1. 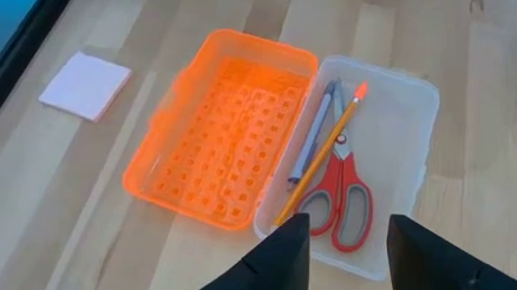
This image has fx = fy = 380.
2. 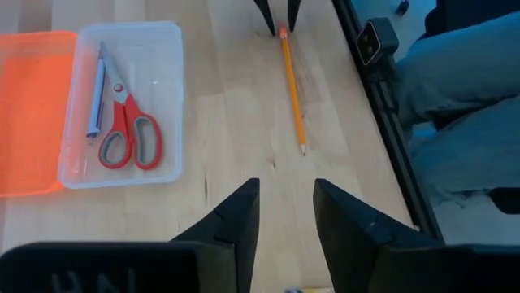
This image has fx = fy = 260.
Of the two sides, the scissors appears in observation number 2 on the left.
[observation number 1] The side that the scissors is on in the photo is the right.
